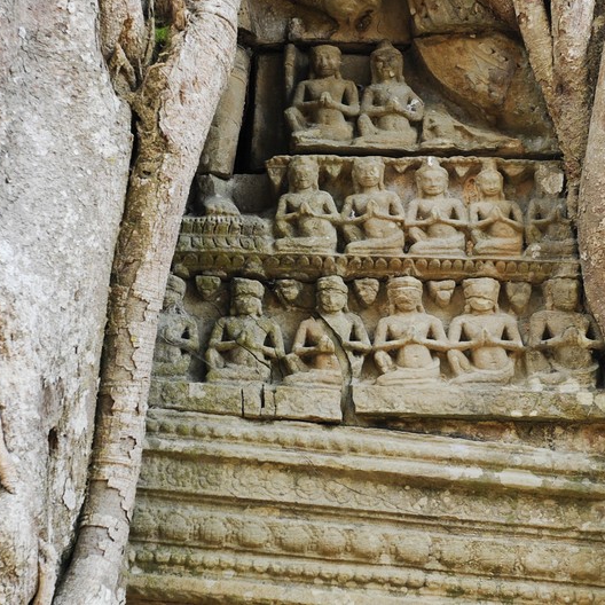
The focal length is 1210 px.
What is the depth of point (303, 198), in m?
4.312
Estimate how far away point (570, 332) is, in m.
4.125
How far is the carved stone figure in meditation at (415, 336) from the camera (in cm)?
412.5
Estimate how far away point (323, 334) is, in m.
4.137
